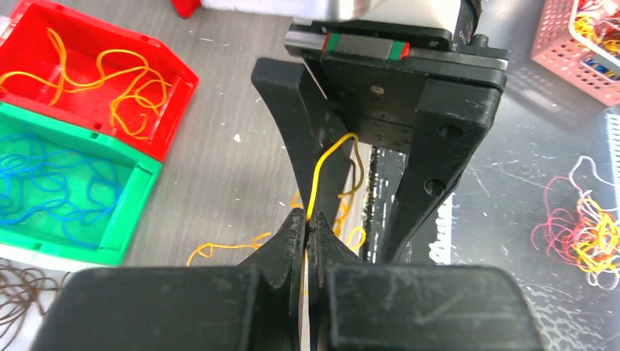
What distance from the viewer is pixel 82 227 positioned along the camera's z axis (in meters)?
0.354

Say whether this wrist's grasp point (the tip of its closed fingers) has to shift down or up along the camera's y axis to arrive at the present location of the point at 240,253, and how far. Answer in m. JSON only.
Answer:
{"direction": "down", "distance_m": 0.077}

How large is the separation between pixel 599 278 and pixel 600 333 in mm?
82

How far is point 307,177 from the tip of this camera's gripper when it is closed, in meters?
0.020

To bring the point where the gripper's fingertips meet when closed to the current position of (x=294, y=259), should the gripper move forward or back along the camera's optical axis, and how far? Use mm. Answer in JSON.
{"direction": "back", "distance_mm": 61}

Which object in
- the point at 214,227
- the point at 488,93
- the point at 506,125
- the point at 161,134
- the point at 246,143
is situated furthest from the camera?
the point at 506,125

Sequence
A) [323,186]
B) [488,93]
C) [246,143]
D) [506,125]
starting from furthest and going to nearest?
[506,125]
[246,143]
[323,186]
[488,93]

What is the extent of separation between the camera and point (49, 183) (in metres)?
0.357

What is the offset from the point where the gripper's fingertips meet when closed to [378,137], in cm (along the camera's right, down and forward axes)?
(4.0, -4.0, 2.4)

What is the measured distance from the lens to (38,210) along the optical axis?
0.342 meters

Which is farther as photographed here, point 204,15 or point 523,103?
point 523,103

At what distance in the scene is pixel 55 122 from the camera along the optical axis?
1.004 ft

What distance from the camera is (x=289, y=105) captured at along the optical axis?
0.126m

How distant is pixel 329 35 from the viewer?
0.115m

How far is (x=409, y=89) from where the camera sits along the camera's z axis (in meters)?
0.112

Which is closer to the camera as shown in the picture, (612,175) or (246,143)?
(246,143)

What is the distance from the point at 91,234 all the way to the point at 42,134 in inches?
4.67

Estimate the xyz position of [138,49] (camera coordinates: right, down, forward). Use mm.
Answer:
(-195, -146, 357)

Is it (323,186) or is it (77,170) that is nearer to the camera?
(323,186)

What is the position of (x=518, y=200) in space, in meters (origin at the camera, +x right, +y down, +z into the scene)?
(0.338, 0.038, 0.508)

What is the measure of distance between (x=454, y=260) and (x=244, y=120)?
36.1 centimetres

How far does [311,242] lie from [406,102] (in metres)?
0.065

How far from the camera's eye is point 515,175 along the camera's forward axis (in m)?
0.519

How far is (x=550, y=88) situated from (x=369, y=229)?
467 mm

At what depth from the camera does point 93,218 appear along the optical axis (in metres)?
0.360

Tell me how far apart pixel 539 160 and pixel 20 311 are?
74.5 cm

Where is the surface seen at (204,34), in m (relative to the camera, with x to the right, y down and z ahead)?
(-0.151, -0.204, 0.450)
